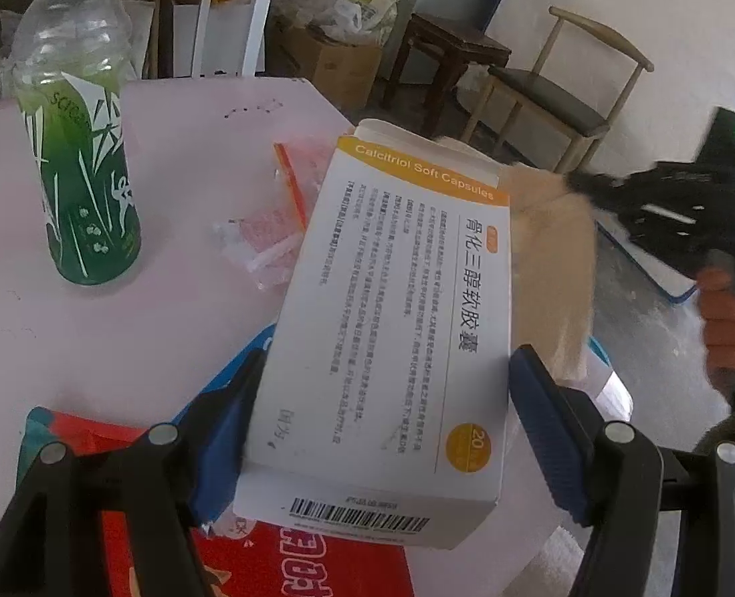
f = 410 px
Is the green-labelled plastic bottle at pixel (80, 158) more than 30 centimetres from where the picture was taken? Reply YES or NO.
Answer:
NO
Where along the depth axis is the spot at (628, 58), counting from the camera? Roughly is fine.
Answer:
Roughly 113 centimetres from the viewpoint.
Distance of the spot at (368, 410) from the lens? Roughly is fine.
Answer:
10 centimetres.
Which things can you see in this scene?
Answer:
A medicine box held by a gripper, a green bottle, a red packet, some plastic wrappers, a table, chairs and a cardboard box are in view.
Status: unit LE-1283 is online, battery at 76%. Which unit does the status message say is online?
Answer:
LE-1283
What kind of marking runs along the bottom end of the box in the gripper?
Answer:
A black-and-white barcode
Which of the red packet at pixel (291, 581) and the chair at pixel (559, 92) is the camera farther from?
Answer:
Probably the chair.
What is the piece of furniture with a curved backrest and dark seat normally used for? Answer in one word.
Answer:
Sitting
